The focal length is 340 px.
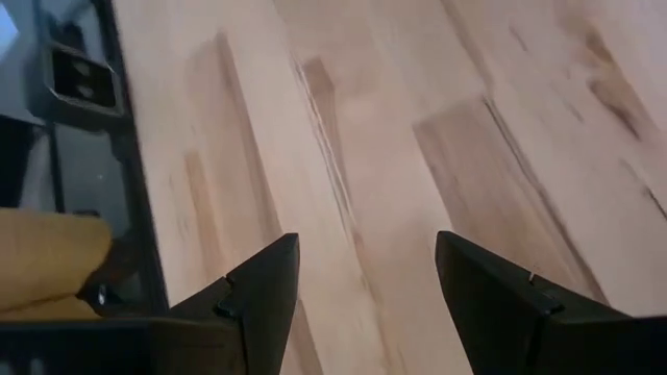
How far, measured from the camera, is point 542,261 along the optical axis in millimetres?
144

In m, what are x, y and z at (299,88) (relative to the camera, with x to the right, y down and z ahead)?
(-0.024, -0.059, 0.201)

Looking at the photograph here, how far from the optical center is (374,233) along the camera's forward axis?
17.3 cm

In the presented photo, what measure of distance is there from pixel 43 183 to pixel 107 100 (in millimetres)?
1652

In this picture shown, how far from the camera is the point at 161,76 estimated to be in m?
0.248

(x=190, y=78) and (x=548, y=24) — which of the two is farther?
(x=190, y=78)

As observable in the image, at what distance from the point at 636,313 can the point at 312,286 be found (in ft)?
0.462

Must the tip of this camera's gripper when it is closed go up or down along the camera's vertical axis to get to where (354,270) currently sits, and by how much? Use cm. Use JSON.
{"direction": "down", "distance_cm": 2.5}

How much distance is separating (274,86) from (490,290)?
0.571ft

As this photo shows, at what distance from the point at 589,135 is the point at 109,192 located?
0.306 meters

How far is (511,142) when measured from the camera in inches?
6.05

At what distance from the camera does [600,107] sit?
0.142 m

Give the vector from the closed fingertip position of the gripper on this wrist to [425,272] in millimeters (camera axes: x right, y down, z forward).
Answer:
(31, 22, 53)

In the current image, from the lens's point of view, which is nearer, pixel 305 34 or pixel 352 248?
pixel 352 248

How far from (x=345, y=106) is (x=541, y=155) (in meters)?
0.099

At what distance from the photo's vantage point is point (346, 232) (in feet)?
0.589

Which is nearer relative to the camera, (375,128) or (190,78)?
(375,128)

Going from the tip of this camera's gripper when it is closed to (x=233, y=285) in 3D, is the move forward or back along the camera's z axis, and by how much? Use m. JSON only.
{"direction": "back", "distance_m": 0.040}

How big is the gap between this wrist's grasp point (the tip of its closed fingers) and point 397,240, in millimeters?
63

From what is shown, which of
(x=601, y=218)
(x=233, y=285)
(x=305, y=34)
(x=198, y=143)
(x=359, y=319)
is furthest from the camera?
(x=198, y=143)

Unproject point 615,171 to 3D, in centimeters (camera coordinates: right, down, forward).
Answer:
(11.3, -0.7, 13.7)

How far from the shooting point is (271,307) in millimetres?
75

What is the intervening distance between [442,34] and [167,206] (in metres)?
0.203

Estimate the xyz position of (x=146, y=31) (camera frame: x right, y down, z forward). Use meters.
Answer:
(-0.151, -0.121, 0.261)

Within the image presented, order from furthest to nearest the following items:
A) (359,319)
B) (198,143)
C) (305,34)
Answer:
(198,143), (305,34), (359,319)

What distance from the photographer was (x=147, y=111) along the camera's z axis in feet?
0.820

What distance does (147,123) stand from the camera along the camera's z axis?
0.814 feet
